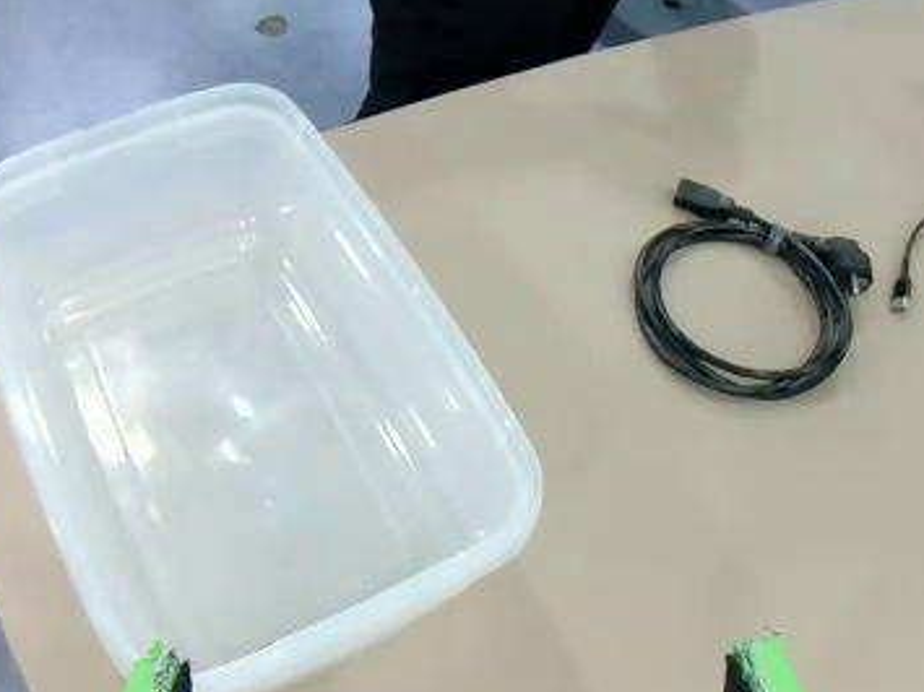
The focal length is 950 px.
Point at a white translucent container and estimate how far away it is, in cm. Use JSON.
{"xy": [274, 453], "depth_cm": 53.4}
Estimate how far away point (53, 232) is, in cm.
52.3
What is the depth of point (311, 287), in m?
0.585
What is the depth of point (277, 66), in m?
2.023
